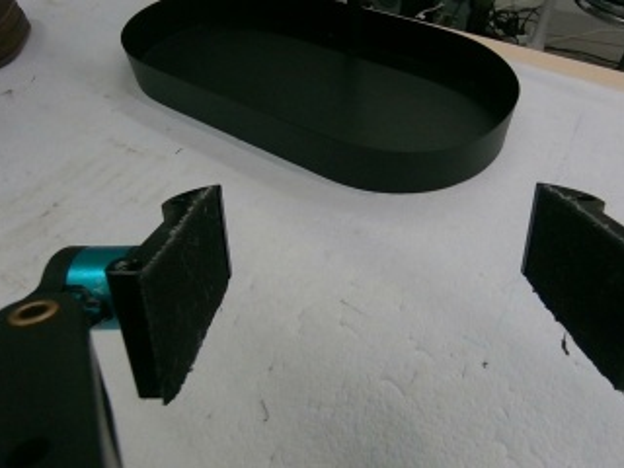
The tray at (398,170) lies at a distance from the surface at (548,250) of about 13.1 centimeters.
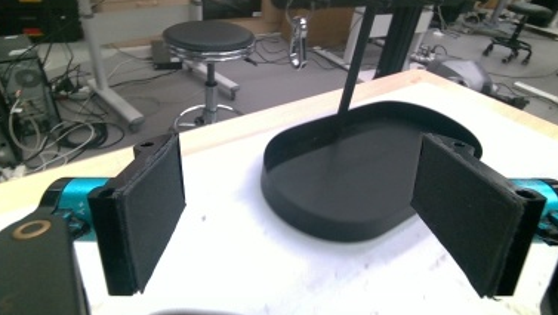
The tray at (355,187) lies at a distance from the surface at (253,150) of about 12.7 centimeters.
